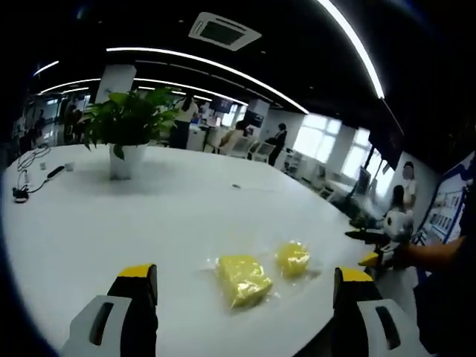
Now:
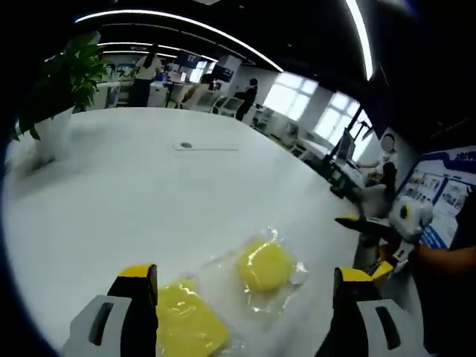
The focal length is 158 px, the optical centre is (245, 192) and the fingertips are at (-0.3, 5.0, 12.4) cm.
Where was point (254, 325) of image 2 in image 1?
[286, 290]
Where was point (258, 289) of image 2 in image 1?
[288, 272]
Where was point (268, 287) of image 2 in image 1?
[294, 272]
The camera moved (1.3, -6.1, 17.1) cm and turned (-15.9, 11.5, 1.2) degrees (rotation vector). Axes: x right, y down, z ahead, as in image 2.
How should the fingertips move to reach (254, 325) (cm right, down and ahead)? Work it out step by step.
Same point in image 1: (286, 290)
Lens distortion: too large to triangulate
Depth ≈ 15.3 cm
Right of the camera ≈ 1.2 cm
Down from the camera ≈ 17.5 cm
From the fingertips = (right, down, depth) − fingertips = (1.2, 17.5, 15.3) − (-0.3, 5.0, 12.4) = (1.5, 12.5, 2.9) cm
Between the fingers? no
